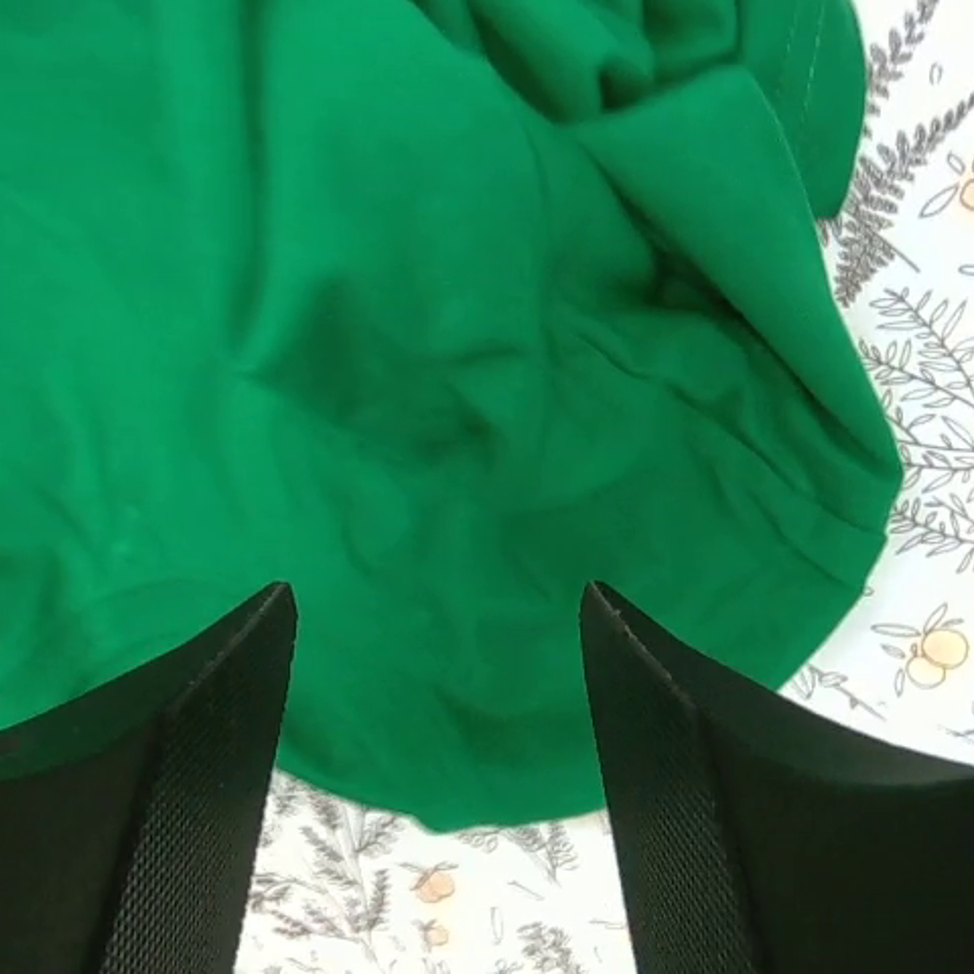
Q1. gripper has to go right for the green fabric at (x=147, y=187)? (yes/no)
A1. no

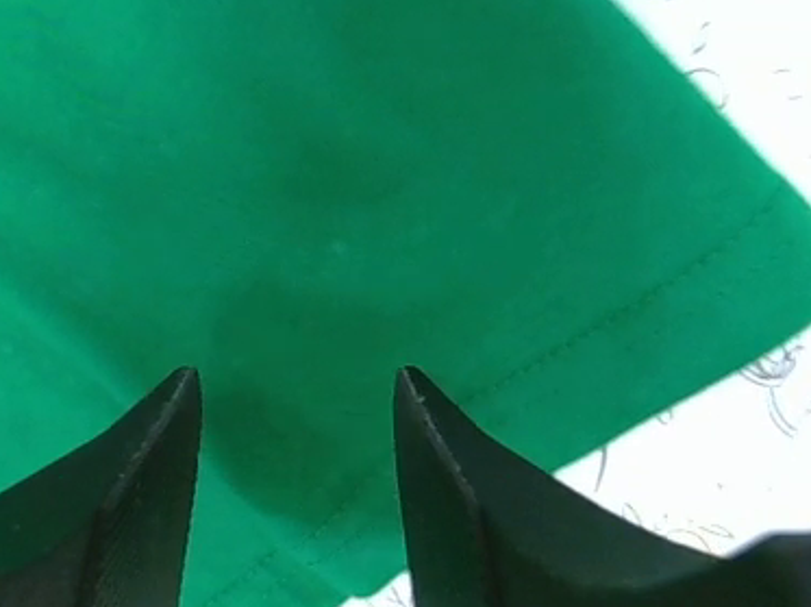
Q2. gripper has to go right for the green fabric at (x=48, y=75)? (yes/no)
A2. no

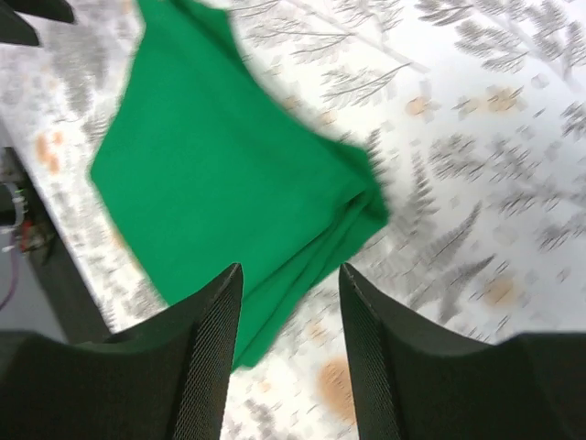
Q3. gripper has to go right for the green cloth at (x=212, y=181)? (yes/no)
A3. no

